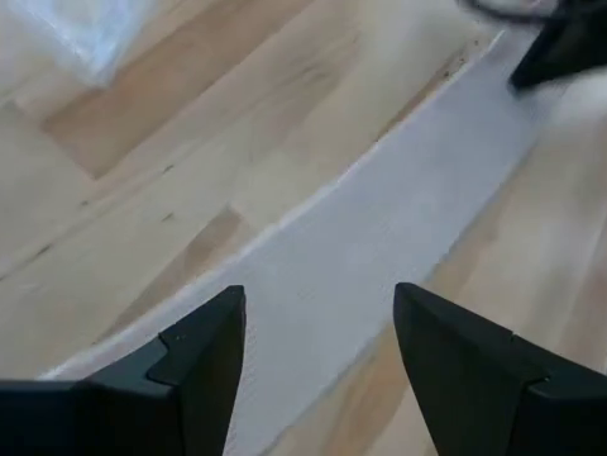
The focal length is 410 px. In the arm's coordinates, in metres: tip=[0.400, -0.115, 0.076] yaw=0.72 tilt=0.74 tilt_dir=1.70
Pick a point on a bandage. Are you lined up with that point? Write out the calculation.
Bandage: pixel (380, 240)
Spot straight below the gripper: (224, 314)
Offset right in the image ≈ 0.085 m
Offset up in the image ≈ 0.040 m
Image right, in the arm's axes = (cos(yaw), sin(yaw)) = (cos(0.72), sin(0.72)) = (0.752, 0.659)
Image up, in the arm's axes = (-sin(yaw), cos(yaw)) = (-0.659, 0.752)
Move = offset right × image right + offset up × image up = 0.085 × (0.752, 0.659) + 0.040 × (-0.659, 0.752) = (0.038, 0.086) m
New position = tip + move = (0.400, -0.115) + (0.038, 0.086) = (0.438, -0.029) m
Length of the move = √(0.038² + 0.086²) = 0.094 m
Lined up (within 0.02 m)? 0.094 ≥ 0.02, so no
